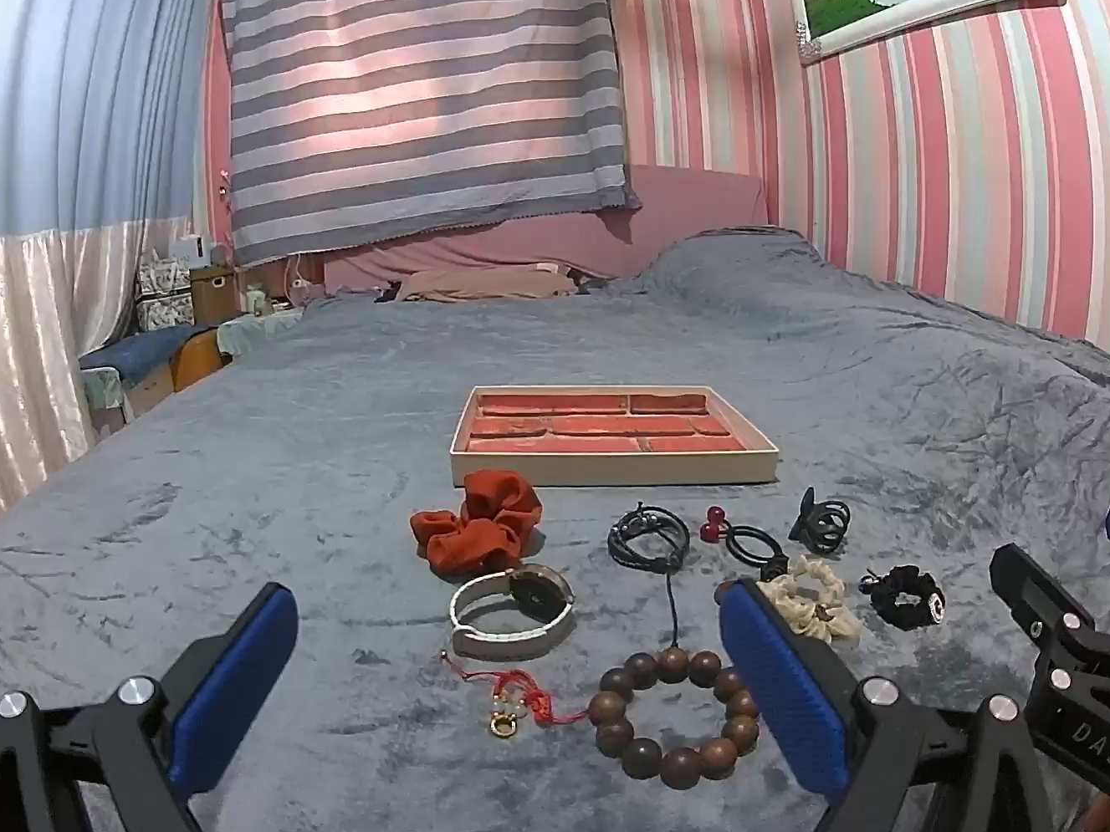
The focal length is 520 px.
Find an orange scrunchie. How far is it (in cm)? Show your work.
Pixel: (483, 538)
Endpoints: (430, 565), (533, 489)
Size in the image = sqrt((533 - 430)^2 + (565 - 489)^2) = 128 px
Physical size: about 9.5 cm
Depth = focal length * physical size / size in the image = 520 * 9.5 / 128 = 38.6 cm
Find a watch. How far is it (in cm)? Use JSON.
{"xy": [539, 590], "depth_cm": 31.7}
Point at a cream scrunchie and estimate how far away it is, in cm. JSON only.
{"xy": [822, 616], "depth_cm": 27.2}
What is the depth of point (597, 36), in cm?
166.2
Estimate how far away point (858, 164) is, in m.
1.318
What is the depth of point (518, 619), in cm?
32.4
